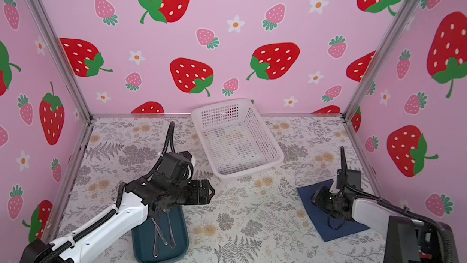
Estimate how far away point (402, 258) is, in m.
0.453
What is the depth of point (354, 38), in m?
1.002
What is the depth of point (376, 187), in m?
1.064
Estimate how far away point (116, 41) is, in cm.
100.6
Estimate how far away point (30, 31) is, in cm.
91.5
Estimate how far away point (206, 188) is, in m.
0.733
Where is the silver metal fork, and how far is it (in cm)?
(158, 233), 89.1 cm
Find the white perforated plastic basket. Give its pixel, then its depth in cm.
(236, 142), 113.8 cm
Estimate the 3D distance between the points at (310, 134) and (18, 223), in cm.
111.5
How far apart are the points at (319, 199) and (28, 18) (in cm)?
110.0
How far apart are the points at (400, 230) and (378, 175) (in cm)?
71.0
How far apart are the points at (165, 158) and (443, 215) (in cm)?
79.9
